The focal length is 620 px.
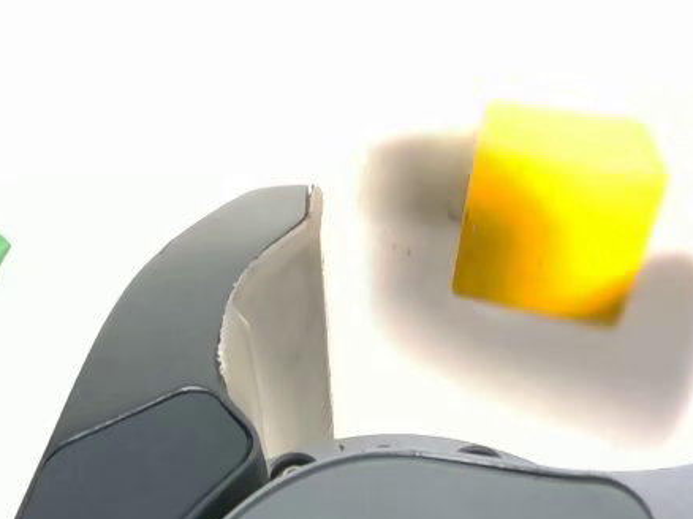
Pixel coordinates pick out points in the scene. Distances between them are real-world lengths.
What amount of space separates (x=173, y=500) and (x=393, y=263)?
0.15m

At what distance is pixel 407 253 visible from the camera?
20.1 cm

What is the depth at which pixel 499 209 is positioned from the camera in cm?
14.2

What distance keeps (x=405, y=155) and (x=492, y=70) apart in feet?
0.11

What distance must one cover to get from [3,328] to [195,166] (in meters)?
0.14

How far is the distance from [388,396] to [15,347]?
0.580ft

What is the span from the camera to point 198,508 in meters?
0.06

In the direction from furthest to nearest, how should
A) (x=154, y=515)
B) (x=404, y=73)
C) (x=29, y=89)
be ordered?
(x=29, y=89)
(x=404, y=73)
(x=154, y=515)

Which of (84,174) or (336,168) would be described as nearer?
(336,168)

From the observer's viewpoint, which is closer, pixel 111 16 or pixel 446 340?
pixel 111 16

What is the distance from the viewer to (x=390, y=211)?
19.5 centimetres

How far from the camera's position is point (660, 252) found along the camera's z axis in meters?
0.18

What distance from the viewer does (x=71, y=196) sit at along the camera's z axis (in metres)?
0.23

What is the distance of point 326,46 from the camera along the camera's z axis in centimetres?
17.5

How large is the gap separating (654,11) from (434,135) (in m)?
0.06

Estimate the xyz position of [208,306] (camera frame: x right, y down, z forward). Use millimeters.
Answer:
(-19, 7, 86)

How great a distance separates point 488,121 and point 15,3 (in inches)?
6.21

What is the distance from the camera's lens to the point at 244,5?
0.577ft

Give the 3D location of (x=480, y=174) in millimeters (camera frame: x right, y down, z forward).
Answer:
(30, -19, 140)

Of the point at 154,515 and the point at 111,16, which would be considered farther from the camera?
the point at 111,16

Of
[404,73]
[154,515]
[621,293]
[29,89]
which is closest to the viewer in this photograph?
[154,515]

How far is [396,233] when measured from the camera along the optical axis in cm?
19.8

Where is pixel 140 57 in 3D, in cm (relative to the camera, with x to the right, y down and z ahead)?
(-6.6, -6.4, 19.3)
